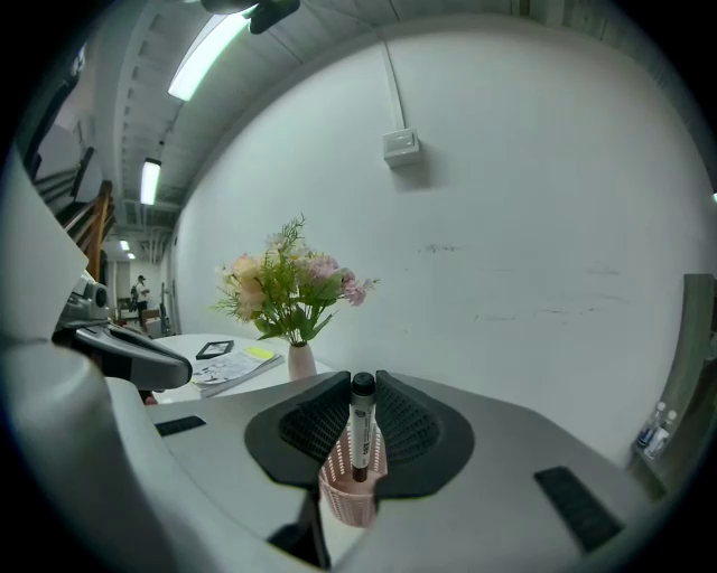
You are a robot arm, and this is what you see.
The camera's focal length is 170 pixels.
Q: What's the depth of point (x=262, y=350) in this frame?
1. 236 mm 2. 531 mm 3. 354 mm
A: 2
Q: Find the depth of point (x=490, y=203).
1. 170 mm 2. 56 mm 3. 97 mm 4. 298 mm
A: 4
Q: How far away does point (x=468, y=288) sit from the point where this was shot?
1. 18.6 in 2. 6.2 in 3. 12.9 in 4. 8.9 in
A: 3
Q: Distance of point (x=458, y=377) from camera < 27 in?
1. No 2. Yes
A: 2
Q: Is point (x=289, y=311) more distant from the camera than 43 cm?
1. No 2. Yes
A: 1
